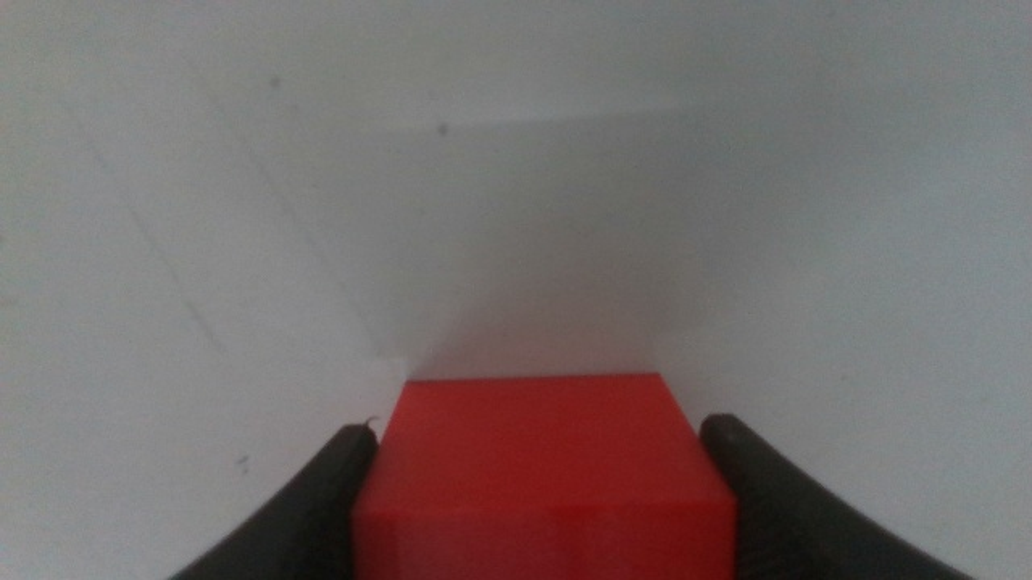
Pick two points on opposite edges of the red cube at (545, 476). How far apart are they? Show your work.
Real size ≈ 5.1 cm
Opposite edges: (368, 476), (721, 476)
Size in pixels = 721 - 368 = 353 px
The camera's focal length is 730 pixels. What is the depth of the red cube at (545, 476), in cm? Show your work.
Distance from the camera = focal length · real size / size in pixels = 730 · 5.1 / 353 = 10.5 cm
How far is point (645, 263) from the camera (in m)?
0.14
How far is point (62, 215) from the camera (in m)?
0.14
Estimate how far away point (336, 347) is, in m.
0.14
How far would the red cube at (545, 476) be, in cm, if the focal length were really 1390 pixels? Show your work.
Distance from the camera = focal length · real size / size in pixels = 1390 · 5.1 / 353 = 20.1 cm
